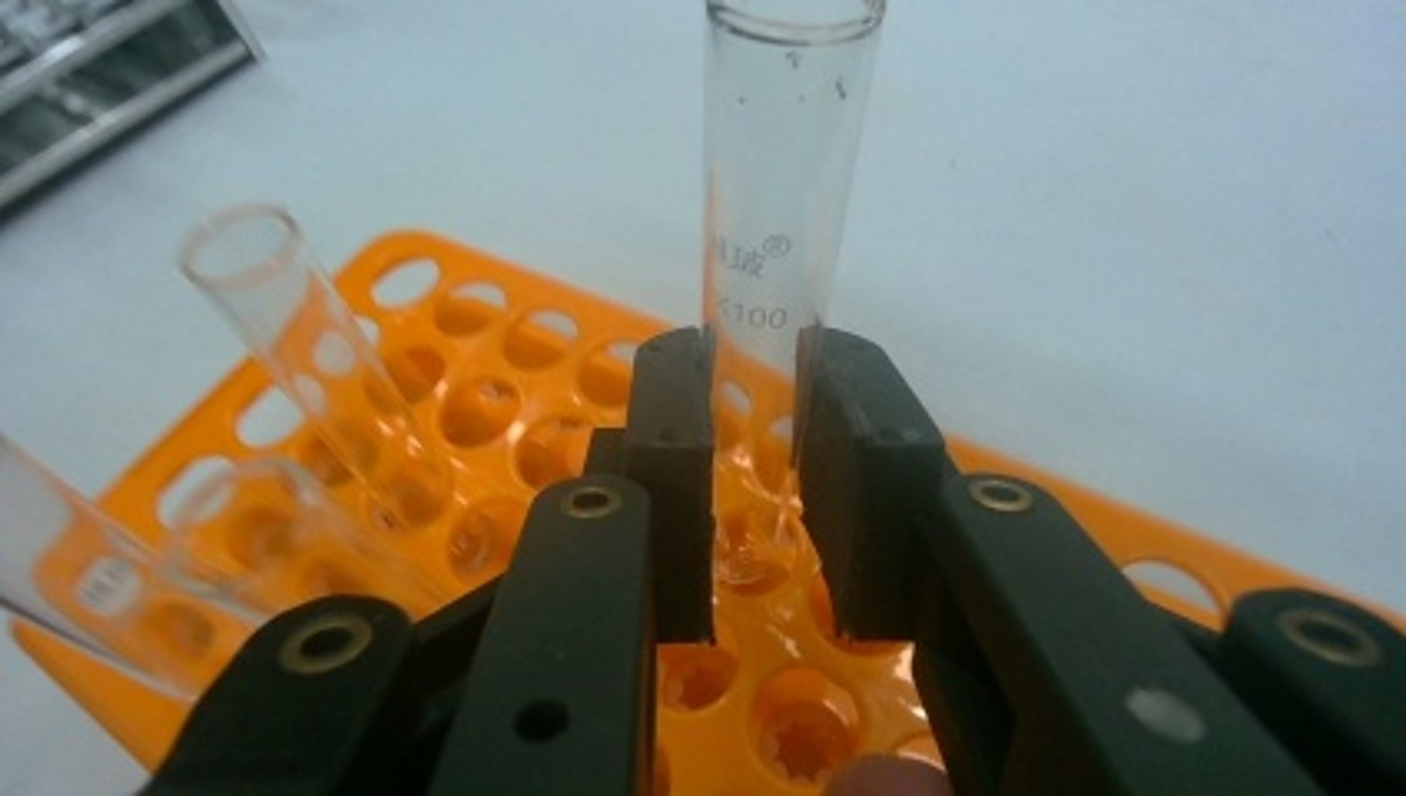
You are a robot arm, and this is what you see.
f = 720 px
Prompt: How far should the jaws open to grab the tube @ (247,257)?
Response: 1.4 cm

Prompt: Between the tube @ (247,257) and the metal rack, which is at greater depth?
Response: The metal rack

